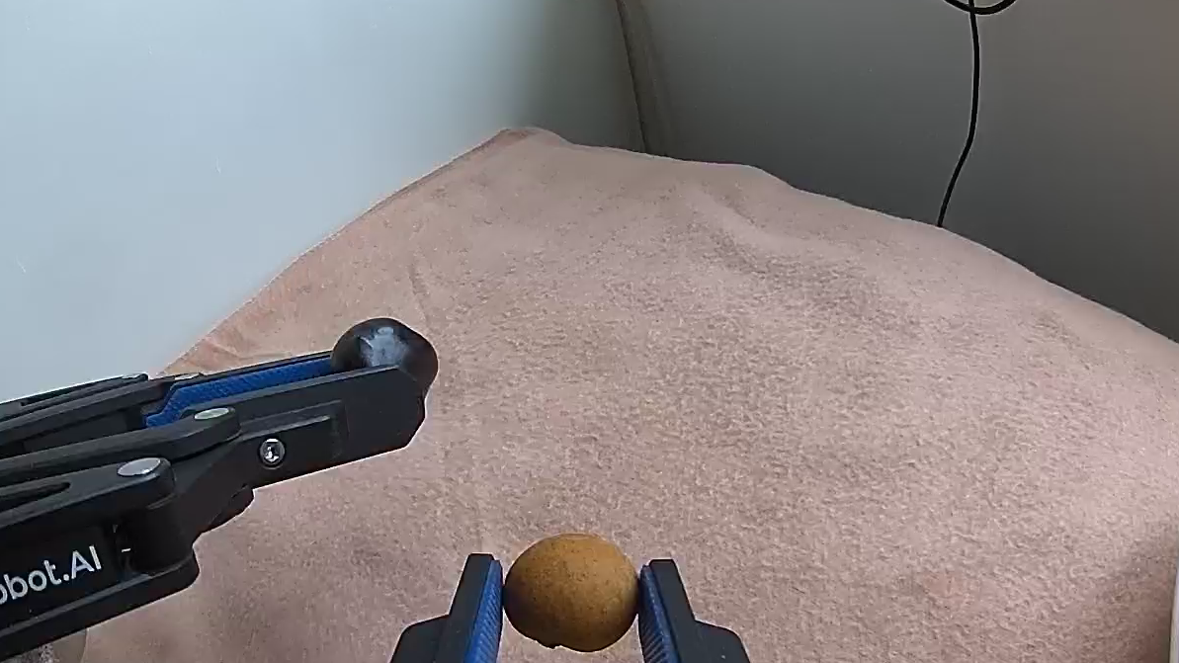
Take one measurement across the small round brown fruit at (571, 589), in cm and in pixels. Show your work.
True span ≈ 2.2 cm
Edges: (562, 645), (580, 534)
Span in pixels = √((580 − 562)² + (645 − 534)²) = 112 px
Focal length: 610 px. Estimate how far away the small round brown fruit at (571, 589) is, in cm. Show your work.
Depth = focal length × true span ÷ span in pixels = 610 × 2.2 ÷ 112 = 12.0 cm
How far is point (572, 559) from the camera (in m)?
0.114
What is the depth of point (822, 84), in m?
0.328
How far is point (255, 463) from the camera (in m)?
0.098
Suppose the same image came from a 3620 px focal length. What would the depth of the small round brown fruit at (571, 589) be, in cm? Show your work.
Depth = focal length × true span ÷ span in pixels = 3620 × 2.2 ÷ 112 = 71.1 cm
